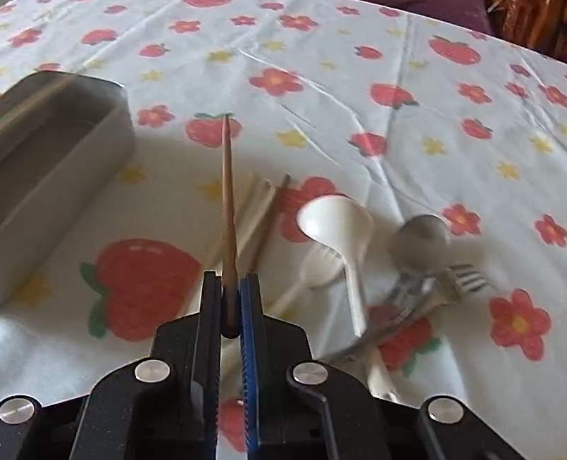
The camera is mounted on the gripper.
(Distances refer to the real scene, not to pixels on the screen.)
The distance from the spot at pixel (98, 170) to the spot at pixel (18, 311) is 12.5 centimetres.
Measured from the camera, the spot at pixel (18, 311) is 24.5 centimetres away.
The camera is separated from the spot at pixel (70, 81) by 34.3 centimetres.
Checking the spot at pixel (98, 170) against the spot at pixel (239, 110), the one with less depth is the spot at pixel (98, 170).
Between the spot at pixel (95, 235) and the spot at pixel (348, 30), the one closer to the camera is the spot at pixel (95, 235).
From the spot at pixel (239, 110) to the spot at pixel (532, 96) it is 38.8 centimetres.
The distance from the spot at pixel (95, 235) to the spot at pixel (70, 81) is 15.8 centimetres.
